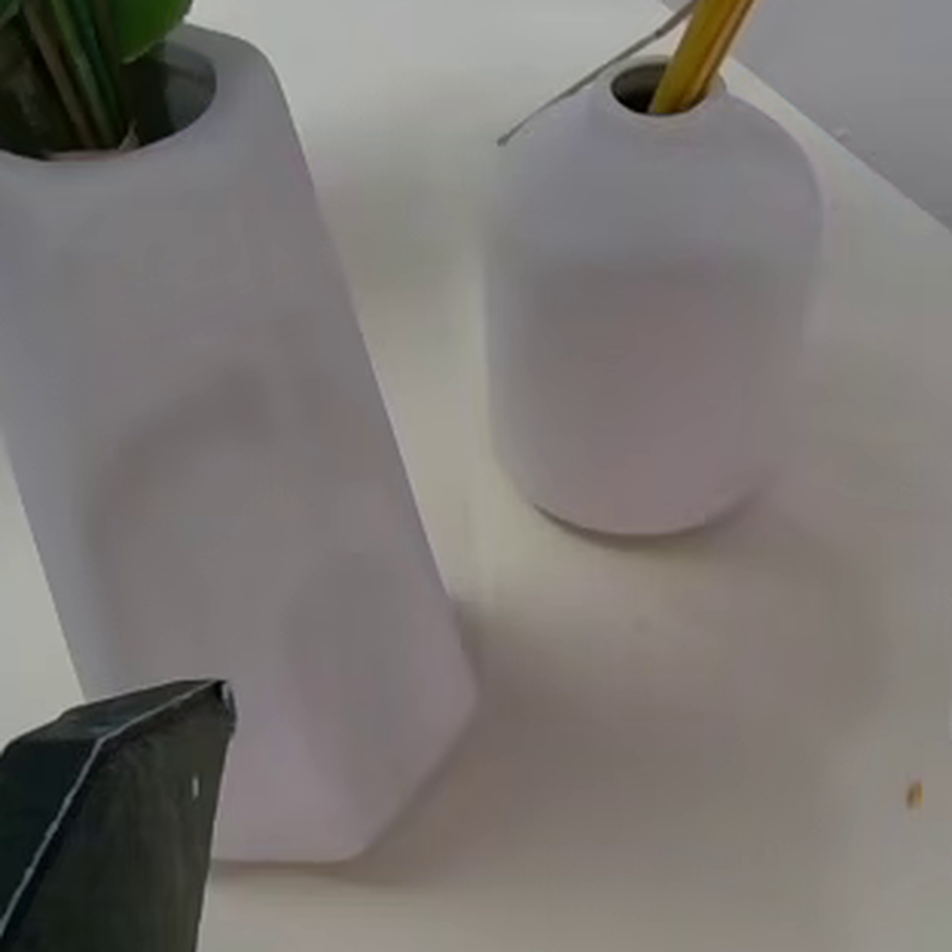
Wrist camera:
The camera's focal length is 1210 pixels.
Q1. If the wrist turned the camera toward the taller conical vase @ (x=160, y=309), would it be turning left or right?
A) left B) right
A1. A

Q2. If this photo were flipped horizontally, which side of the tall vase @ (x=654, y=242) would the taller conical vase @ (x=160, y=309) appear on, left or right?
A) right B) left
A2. A

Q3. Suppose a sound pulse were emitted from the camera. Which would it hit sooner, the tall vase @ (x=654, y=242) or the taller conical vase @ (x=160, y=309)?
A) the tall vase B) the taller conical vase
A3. B

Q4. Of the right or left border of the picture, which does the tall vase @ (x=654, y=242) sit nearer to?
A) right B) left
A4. A

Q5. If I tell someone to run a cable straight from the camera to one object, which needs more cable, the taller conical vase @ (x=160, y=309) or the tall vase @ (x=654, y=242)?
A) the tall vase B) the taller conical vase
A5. A

